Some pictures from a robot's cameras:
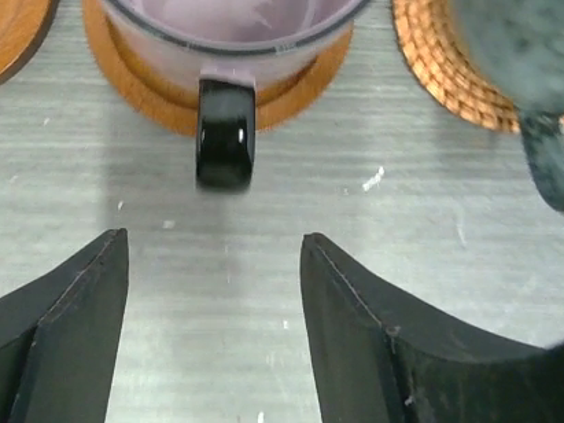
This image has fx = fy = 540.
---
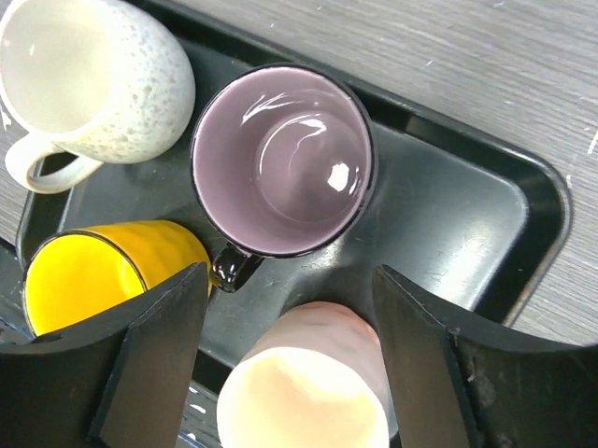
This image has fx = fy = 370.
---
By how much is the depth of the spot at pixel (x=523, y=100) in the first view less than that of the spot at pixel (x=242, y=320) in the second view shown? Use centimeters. 8 cm
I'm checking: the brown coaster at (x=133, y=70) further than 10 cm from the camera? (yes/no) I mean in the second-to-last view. yes
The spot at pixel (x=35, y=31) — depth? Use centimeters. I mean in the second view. 20 cm
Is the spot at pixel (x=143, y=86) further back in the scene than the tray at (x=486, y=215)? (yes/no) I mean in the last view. no
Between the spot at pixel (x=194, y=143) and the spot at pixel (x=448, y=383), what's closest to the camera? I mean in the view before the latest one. the spot at pixel (x=448, y=383)
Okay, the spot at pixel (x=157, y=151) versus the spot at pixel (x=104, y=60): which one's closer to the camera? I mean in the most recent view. the spot at pixel (x=104, y=60)
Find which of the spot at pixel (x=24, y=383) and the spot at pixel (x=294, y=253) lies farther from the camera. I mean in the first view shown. the spot at pixel (x=294, y=253)
